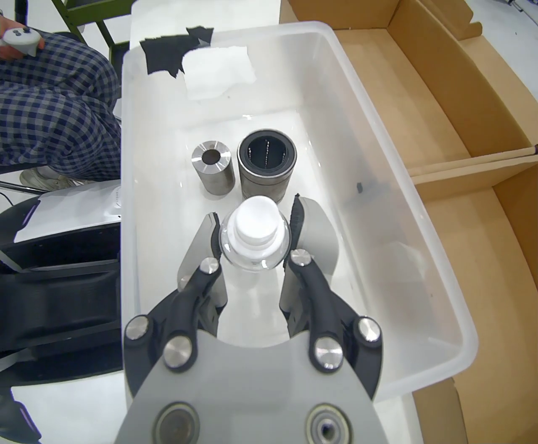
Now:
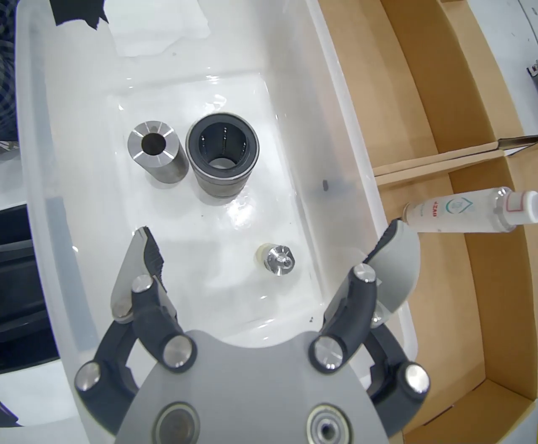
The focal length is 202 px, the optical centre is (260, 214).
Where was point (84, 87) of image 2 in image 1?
[160, 124]
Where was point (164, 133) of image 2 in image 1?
[220, 149]
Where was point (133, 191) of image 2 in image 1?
[188, 201]
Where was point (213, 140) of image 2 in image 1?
[258, 153]
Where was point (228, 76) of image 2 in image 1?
[269, 113]
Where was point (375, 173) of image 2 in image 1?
[410, 173]
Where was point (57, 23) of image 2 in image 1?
[148, 73]
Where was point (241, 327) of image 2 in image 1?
[278, 338]
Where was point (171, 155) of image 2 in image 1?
[224, 165]
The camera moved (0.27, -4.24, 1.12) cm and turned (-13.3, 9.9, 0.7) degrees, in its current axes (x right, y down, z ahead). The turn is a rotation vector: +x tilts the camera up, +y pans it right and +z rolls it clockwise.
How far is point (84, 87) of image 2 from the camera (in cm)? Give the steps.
Match in image 1: (160, 124)
Lens distortion: too large to triangulate
Depth by eye ≈ 18.5 cm
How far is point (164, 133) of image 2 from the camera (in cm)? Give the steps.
Match in image 1: (220, 149)
Lens distortion: small
With the camera's turn undone = (220, 149) rotated by (13.3, -9.9, -0.7) degrees = (174, 87)
Disparity in y = 87 - 133 = -46 px
Pixels from centre = 87 - 214 = -127 px
Depth = (focal length × move down - pixels from centre × move ahead) / disparity = (202 × (-4.24) - (-127) × 1.12) / (-46) = (-856.48 - (-142.24)) / (-46) = -714.24 / (-46) = 15.5 cm
